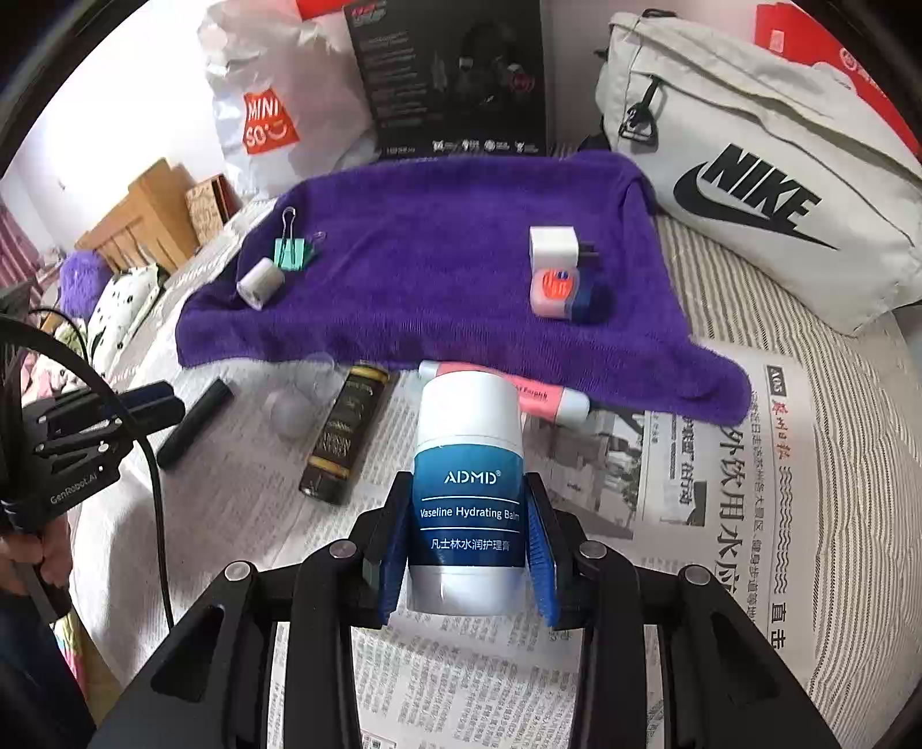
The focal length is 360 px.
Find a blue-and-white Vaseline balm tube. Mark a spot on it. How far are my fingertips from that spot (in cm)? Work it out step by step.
Where the fingertips would meet: pixel (471, 489), depth ≈ 12.9 cm
Blue-and-white Vaseline balm tube: pixel (468, 508), depth ≈ 9.2 cm
Ahead = object depth − fingertip depth = 9.2 − 12.9 = -3.7 cm
Right of the fingertips ≈ -0.1 cm
Down from the fingertips ≈ -0.5 cm
Distance = √(ahead² + right² + down²) = √((-3.7)² + (-0.1)² + (-0.5)²) = 3.7 cm
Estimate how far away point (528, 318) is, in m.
0.20
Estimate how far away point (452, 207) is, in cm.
28.0
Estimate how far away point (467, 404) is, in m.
0.11
